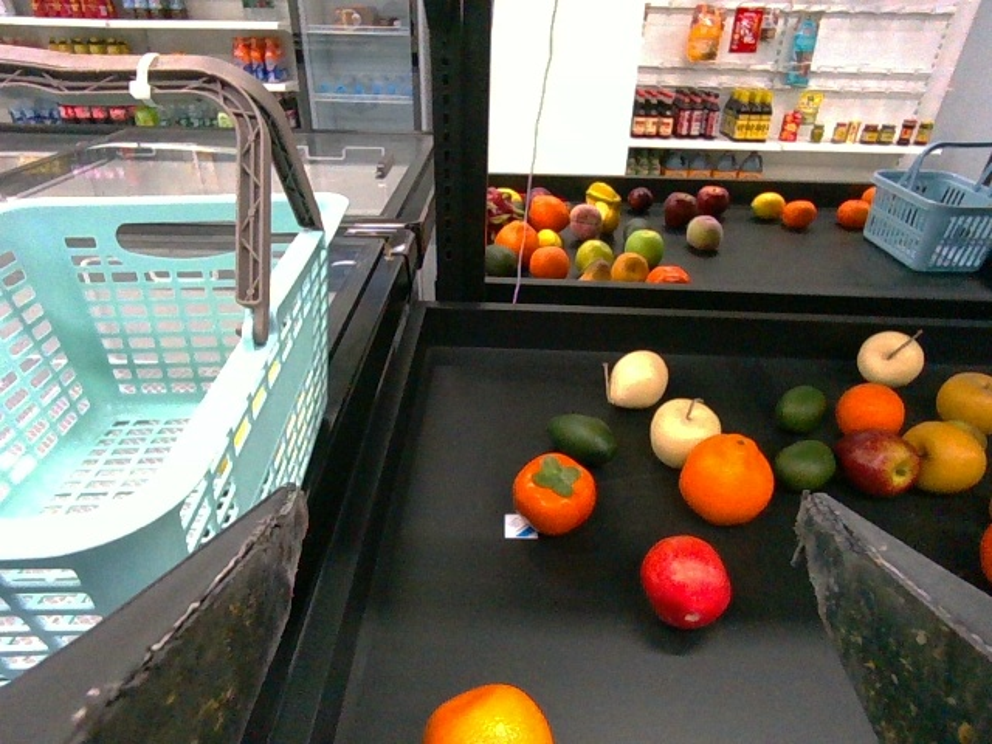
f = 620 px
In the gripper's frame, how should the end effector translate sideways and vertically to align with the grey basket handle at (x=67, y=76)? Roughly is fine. Left: 21 centimetres, then up: 5 centimetres.
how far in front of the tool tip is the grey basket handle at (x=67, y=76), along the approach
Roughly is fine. ~24 centimetres.
